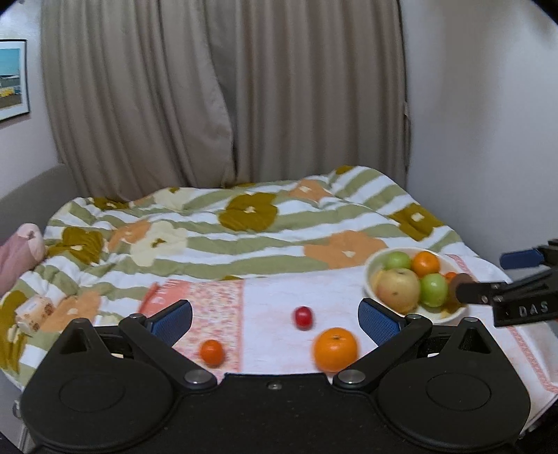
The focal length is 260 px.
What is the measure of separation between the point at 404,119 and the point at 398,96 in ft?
0.46

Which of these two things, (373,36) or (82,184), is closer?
(373,36)

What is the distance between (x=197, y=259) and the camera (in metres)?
0.88

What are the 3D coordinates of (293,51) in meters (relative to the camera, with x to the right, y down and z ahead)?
(0.099, -1.000, 1.094)

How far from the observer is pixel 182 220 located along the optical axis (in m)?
1.08

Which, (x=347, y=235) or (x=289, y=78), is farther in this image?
(x=289, y=78)

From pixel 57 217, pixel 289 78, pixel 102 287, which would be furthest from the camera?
pixel 289 78

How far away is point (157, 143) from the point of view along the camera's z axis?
1242 millimetres

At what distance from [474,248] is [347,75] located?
1.09 meters

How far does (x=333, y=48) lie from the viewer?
1.08 metres

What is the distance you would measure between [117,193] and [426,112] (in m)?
1.85

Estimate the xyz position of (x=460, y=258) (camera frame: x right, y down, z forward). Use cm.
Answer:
(40.8, 3.3, 46.8)

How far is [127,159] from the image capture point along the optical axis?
4.324 ft

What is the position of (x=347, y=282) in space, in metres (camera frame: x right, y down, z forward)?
(0.133, 0.072, 0.458)

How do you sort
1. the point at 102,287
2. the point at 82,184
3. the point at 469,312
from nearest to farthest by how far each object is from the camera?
the point at 469,312 < the point at 102,287 < the point at 82,184

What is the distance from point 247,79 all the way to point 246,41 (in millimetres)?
219

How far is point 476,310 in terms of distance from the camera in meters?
0.35

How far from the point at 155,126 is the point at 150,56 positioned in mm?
416

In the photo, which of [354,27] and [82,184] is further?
[82,184]

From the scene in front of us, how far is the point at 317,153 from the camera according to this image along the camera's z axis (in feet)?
4.67

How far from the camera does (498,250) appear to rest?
0.78 m

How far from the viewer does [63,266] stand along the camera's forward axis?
2.503ft

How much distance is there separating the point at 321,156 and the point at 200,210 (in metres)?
0.75
